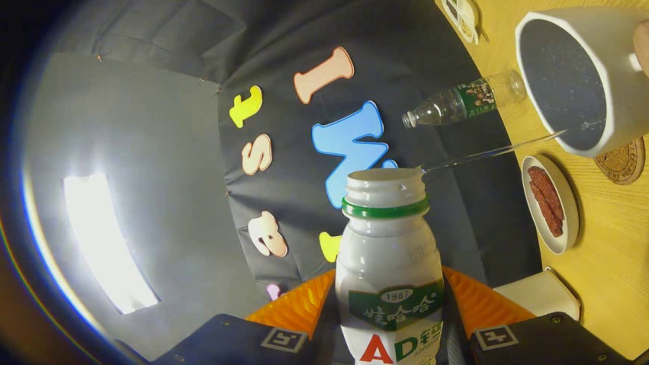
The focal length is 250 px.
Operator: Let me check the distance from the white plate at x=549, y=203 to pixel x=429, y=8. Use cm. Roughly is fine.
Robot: 83 centimeters.
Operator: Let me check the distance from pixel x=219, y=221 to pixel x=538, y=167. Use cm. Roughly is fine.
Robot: 144 centimeters.
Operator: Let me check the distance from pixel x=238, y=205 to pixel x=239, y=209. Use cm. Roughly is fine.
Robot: 3 centimeters.
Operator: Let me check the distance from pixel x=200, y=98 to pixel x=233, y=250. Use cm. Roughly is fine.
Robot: 101 centimeters.
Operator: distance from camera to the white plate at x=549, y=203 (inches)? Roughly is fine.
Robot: 9 inches.
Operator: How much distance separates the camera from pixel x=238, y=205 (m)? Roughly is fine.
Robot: 1.26 meters.
